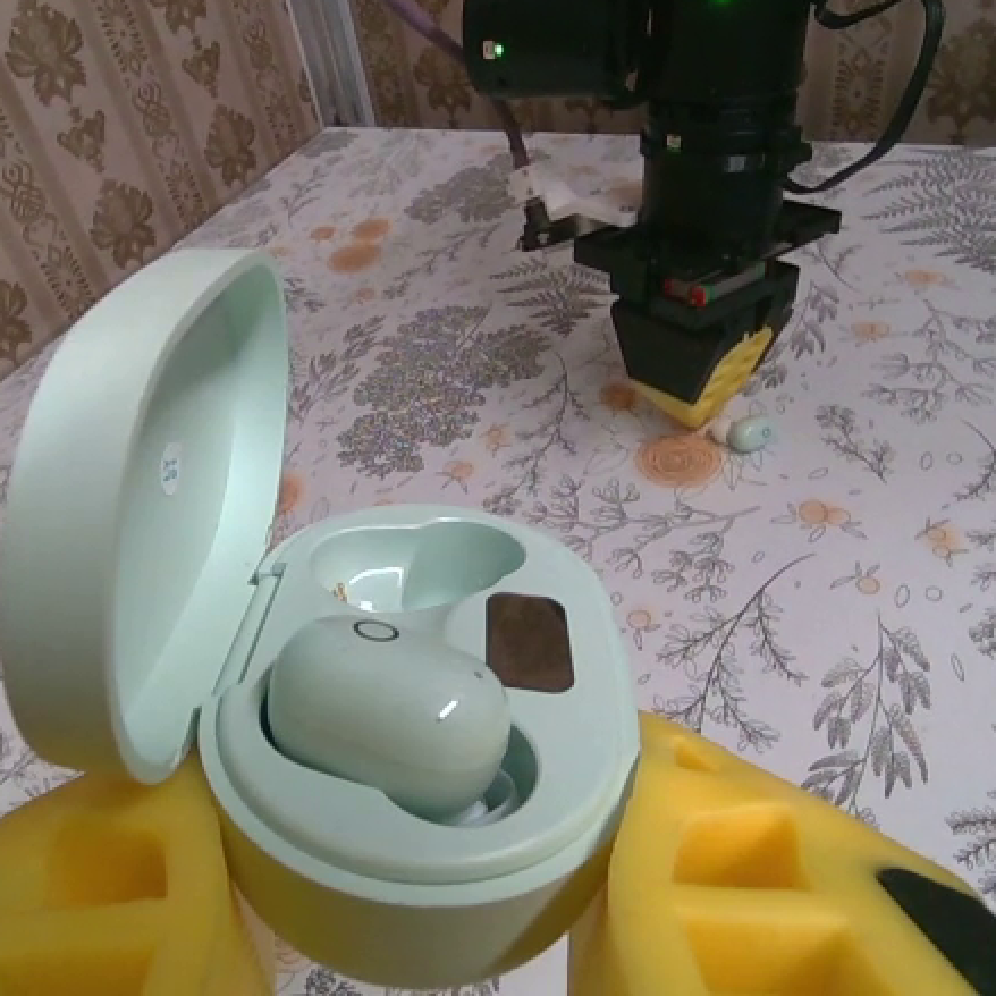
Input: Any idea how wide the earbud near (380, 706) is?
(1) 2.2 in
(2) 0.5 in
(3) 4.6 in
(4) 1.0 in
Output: 2
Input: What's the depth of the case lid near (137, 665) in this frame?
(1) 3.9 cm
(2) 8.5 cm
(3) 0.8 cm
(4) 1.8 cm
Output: 2
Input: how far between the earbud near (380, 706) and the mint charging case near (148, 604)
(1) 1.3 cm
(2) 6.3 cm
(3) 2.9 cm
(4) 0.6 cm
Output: 3
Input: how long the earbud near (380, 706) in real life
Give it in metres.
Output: 0.022 m
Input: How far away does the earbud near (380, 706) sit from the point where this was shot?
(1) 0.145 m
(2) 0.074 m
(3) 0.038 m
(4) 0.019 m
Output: 2
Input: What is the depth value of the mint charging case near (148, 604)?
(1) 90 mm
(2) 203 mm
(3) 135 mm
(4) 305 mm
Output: 1
